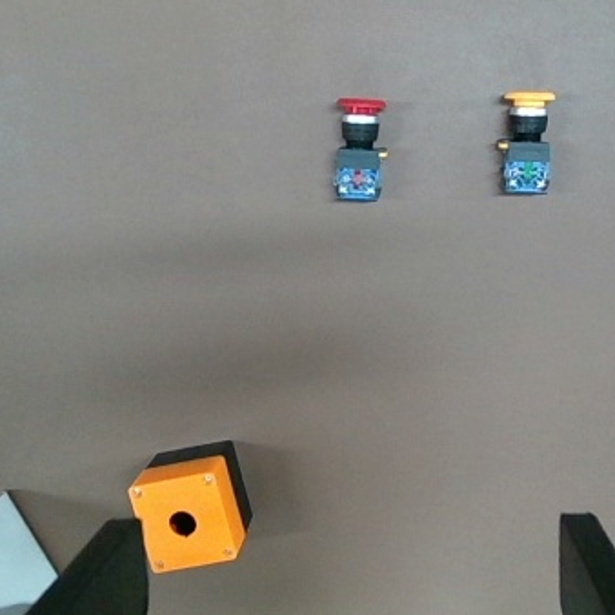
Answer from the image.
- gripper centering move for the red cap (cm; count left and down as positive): [2.1, -14.2]
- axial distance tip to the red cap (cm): 38.7
